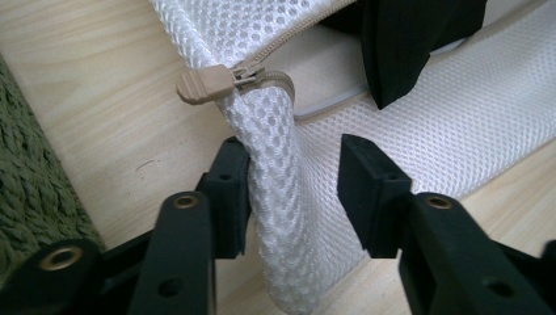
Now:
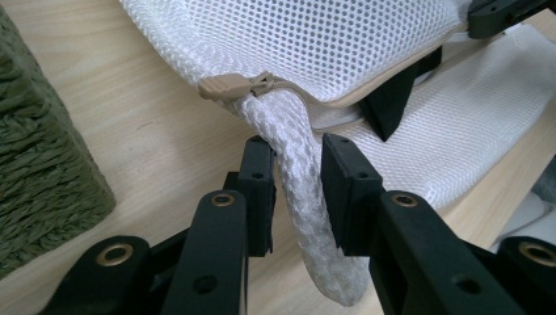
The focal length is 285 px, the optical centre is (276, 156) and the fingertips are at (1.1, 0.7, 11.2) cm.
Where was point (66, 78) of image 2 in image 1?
[60, 112]
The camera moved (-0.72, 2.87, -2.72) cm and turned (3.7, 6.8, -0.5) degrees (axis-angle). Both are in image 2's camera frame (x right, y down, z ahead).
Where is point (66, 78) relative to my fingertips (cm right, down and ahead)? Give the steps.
In image 1: (60, 112)
Lens distortion: small
Corrected for the turn = (60, 112) rotated by (-3.7, -6.8, 0.5) degrees = (4, 125)
Disparity in x = 4 - 66 = -62 px
Pixels from centre = 4 - 276 = -272 px
Depth = (focal length · move right - pixels from centre · move ahead) / disparity = (285 · (-0.72) - (-272) · (-2.72)) / (-62) = (-205.2 - 739.84) / (-62) = -945.04 / (-62) = 15.2 cm
Right of the camera ≈ -11.4 cm
Down from the camera ≈ -4.3 cm
Offset = (right, down, depth) - fingertips = (-11.4, -4.3, 15.2) - (1.1, 0.7, 11.2) = (-12.5, -5.0, 4.0) cm
Between the fingers? no
